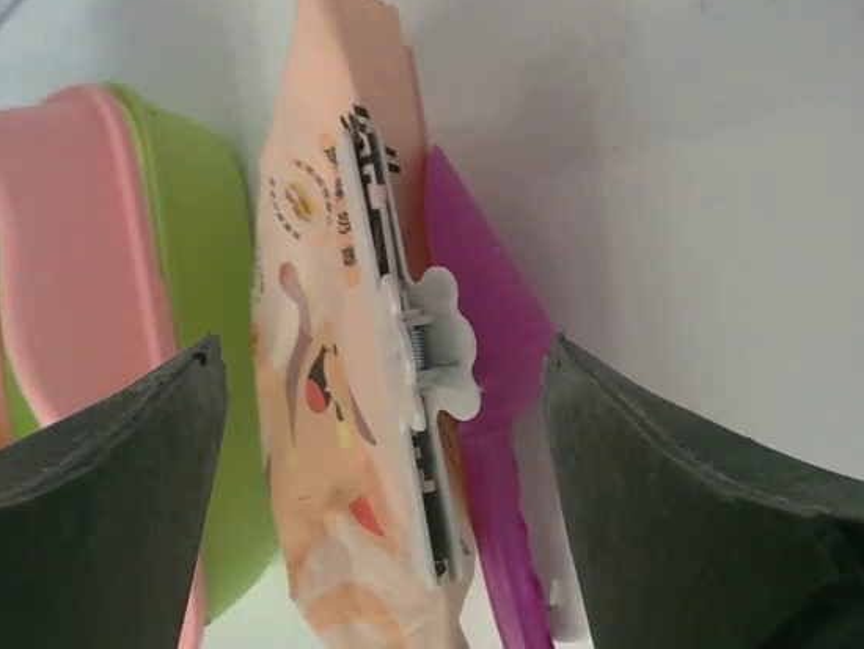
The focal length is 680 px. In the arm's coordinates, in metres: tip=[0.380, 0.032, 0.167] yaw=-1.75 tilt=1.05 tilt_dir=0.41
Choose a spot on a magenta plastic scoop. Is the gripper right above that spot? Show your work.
Magenta plastic scoop: at (500, 307)
Where the gripper would land: (669, 290)
Offset right in the picture ~ -0.053 m
Offset up in the picture ~ -0.008 m
Picture right, in the arm's axes = (cos(yaw), sin(yaw)) = (cos(-1.75), sin(-1.75)) = (-0.178, -0.984)
Picture up, in the arm's axes = (-sin(yaw), cos(yaw)) = (0.984, -0.178)
Move = offset right * picture right + offset up * picture up = -0.053 * (-0.178, -0.984) + (-0.008) * (0.984, -0.178) = (0.002, 0.054) m
Goal = tip + move = (0.380, 0.032) + (0.002, 0.054) = (0.382, 0.086) m
Distance to move = sqrt(0.002**2 + 0.054**2) = 0.054 m
Lined up (within 0.02 m)? 0.054 >= 0.02, so no
